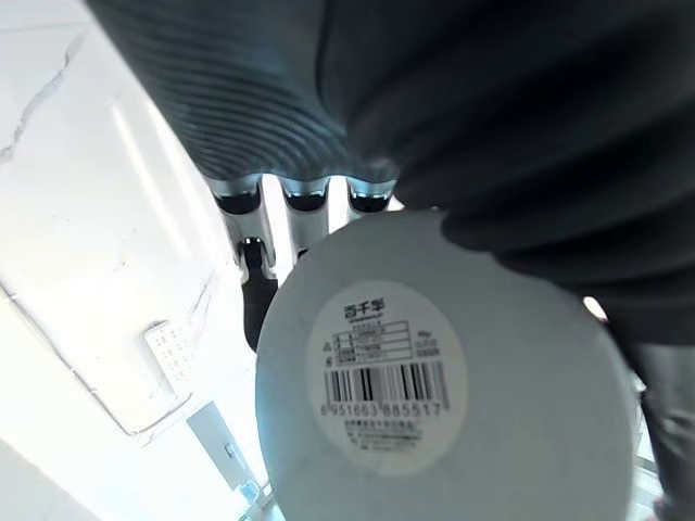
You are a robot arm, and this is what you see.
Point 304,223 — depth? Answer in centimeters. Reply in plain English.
The depth of point 304,223 is 13.2 cm.

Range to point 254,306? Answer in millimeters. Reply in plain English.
The range from the camera to point 254,306 is 137 mm.

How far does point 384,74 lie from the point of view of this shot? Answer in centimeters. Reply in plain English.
In camera coordinates, point 384,74 has a depth of 5.1 cm.

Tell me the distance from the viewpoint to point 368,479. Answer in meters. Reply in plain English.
The estimated depth of point 368,479 from the camera is 0.076 m.

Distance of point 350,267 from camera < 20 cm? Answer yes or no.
yes

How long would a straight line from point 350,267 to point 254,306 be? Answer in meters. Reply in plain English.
As the crow flies, point 350,267 to point 254,306 is 0.069 m.

